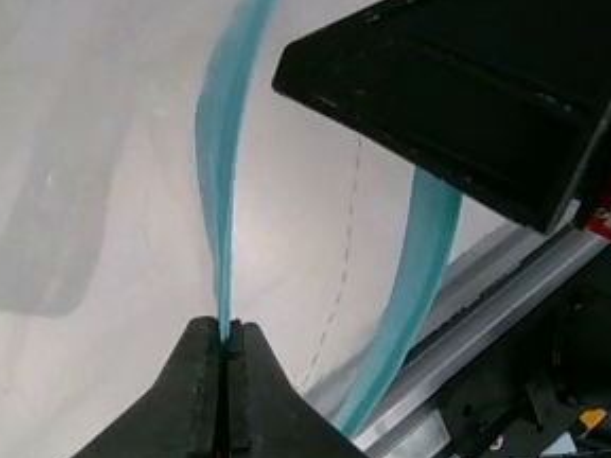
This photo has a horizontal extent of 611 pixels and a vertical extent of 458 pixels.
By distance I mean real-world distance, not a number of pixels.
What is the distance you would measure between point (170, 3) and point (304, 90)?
0.168 m

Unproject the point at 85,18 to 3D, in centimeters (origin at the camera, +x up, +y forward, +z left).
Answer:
(8.6, 33.2, 9.0)

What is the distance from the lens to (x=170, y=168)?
0.355 metres

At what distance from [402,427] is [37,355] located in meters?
0.192

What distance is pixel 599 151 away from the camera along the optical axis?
17.3cm

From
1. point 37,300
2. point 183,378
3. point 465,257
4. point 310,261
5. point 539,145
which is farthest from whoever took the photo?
point 465,257

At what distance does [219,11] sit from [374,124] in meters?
0.189

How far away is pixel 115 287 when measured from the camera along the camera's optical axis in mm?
343

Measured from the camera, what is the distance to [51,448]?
33.0 centimetres

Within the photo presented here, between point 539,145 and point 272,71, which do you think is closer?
point 539,145

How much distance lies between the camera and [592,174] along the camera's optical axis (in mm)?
176

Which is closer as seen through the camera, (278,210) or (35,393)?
(35,393)

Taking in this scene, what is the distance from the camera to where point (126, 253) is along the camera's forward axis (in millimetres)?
345

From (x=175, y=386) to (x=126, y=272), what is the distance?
0.244 metres

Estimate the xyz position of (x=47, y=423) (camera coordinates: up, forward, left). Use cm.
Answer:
(-7.9, 32.9, 10.5)

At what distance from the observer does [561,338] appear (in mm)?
464

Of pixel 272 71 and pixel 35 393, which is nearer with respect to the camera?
pixel 35 393

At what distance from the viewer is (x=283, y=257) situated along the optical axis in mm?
387

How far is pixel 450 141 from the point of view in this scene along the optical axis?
0.189m

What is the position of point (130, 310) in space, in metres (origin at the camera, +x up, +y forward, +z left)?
(-0.035, 0.347, 0.075)

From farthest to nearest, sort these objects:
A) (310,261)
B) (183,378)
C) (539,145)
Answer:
(310,261) → (539,145) → (183,378)

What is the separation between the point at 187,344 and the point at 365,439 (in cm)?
29.7

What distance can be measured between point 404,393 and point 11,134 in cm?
23.1
